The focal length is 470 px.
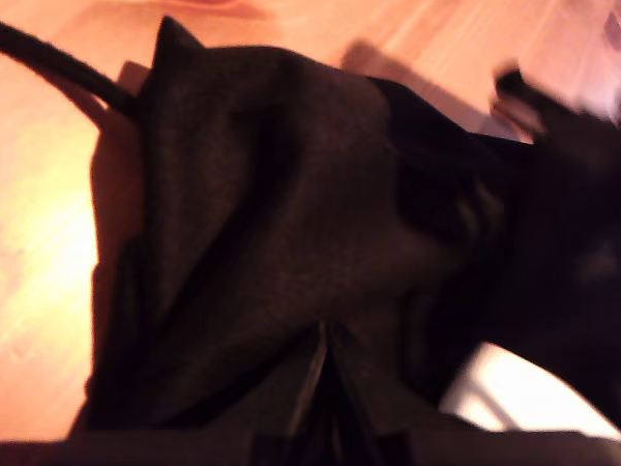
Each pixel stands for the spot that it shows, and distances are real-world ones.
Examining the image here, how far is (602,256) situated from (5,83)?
17.8cm

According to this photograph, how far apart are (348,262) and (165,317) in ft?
0.19

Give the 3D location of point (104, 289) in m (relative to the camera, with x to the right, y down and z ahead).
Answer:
(-0.058, 0.016, 0.132)

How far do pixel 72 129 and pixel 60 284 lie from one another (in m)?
0.04

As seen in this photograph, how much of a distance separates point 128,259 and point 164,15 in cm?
8.2

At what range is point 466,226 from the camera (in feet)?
0.56

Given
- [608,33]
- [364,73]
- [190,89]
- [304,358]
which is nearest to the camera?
[304,358]

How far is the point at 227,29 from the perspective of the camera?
0.17m

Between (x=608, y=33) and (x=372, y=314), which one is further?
(x=608, y=33)

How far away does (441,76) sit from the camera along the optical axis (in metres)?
0.23

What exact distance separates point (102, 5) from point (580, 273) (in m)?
0.17

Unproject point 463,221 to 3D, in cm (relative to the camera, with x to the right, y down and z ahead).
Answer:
(5.6, -0.4, 17.2)

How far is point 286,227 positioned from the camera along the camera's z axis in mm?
143

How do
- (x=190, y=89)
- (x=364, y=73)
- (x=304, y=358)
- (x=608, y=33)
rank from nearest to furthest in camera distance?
(x=304, y=358) < (x=190, y=89) < (x=364, y=73) < (x=608, y=33)

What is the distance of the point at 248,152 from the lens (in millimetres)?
153

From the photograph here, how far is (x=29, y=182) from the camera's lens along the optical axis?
0.13 m

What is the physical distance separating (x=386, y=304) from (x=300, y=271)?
0.135ft

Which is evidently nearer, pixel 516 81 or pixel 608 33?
pixel 516 81

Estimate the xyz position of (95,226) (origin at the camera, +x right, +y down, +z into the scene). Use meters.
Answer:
(-0.061, -0.002, 0.134)

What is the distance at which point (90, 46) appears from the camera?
141mm

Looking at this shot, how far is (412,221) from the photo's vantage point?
0.17 metres

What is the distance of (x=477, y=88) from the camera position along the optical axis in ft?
0.81
